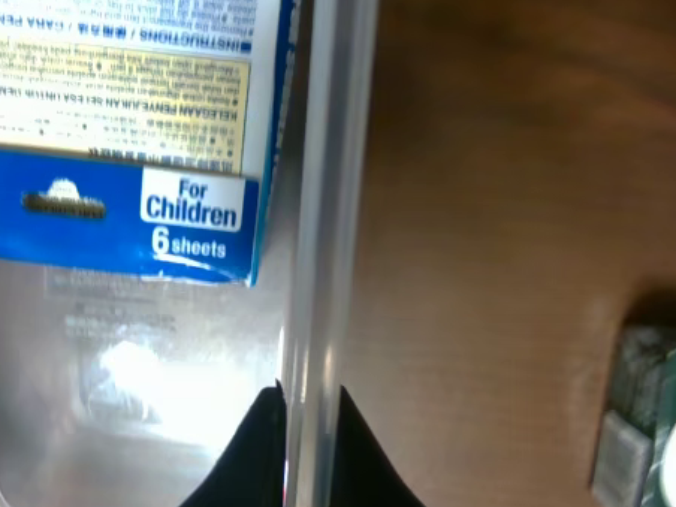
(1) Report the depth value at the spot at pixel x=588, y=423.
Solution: roughly 17.4 centimeters
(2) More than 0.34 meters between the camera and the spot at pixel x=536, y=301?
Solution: no
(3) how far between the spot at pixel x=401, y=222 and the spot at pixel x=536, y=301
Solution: roughly 5.2 centimeters
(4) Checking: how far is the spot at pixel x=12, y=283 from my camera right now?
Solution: roughly 15.6 centimeters
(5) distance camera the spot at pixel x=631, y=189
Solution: roughly 15.7 centimeters
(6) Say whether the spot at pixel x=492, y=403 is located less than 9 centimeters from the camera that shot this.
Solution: no
